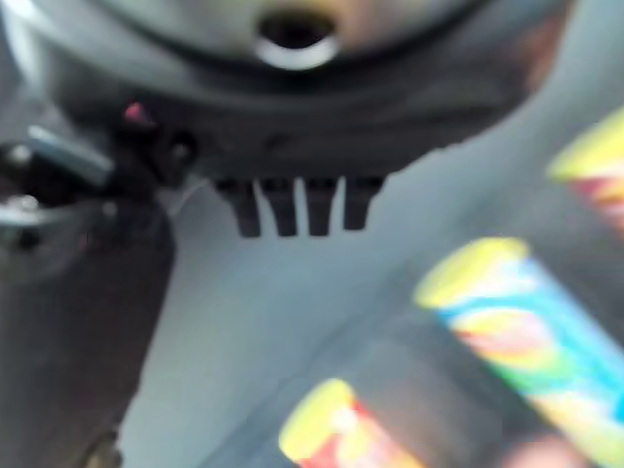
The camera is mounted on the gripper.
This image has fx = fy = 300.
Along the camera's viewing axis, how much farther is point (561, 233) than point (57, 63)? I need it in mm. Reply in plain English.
In this image, point (561, 233) is behind point (57, 63) by roughly 283 millimetres.
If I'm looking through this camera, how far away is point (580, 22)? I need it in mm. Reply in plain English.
Looking through the camera, point (580, 22) is about 343 millimetres away.
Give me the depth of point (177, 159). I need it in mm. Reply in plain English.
The estimated depth of point (177, 159) from the camera is 68 millimetres.
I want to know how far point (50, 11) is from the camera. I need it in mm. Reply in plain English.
The depth of point (50, 11) is 41 millimetres.
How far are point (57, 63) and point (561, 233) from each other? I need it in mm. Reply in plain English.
Point (57, 63) and point (561, 233) are 423 millimetres apart.
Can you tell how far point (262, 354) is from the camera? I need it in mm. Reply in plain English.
The camera is separated from point (262, 354) by 390 millimetres.
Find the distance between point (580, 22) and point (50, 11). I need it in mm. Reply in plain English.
Point (580, 22) and point (50, 11) sit about 501 millimetres from each other.
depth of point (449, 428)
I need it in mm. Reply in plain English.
The depth of point (449, 428) is 339 millimetres.
